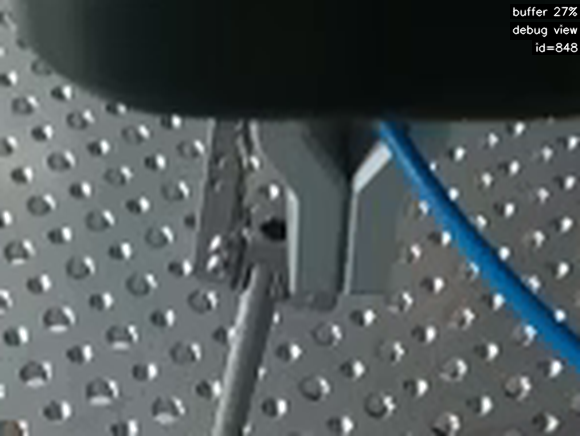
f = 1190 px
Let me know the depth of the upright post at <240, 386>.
283 mm.
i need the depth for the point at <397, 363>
367 mm.
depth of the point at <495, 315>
383 mm.
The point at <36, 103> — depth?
411 mm.
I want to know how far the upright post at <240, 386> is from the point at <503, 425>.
109 mm.
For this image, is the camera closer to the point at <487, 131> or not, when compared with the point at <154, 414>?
No.
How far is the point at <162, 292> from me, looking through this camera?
371 mm.
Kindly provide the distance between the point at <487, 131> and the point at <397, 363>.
108 mm.
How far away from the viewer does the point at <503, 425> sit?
359 mm.
